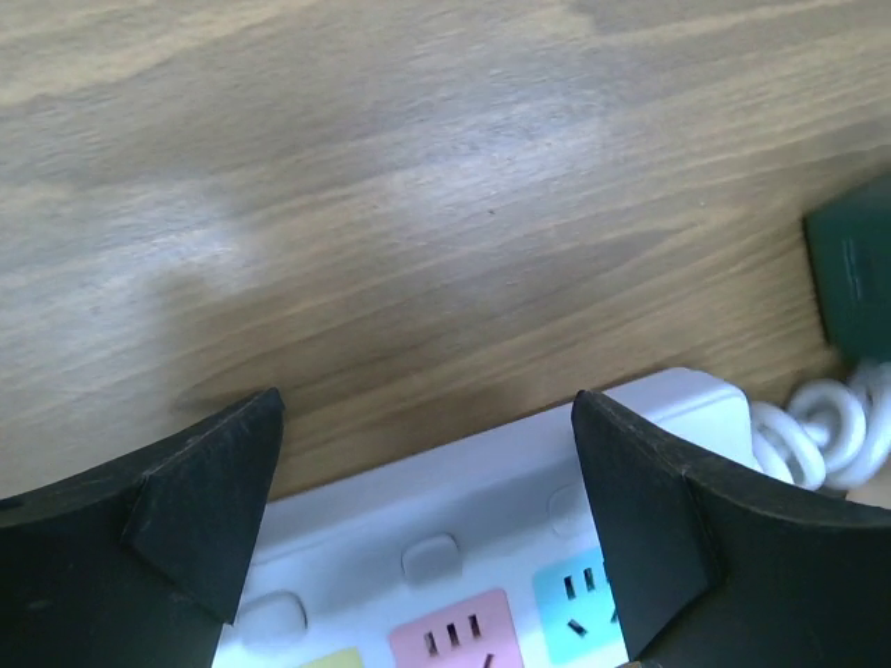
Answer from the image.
How much left-right adjustment before the fingers are lined up with the dark green cube seen at column 849, row 233? No need to be exact.
Should be 13 centimetres right.
Is the power strip seen at column 450, row 557 positioned less than 2 centimetres from the arm's fingertips? Answer yes or no.
No.
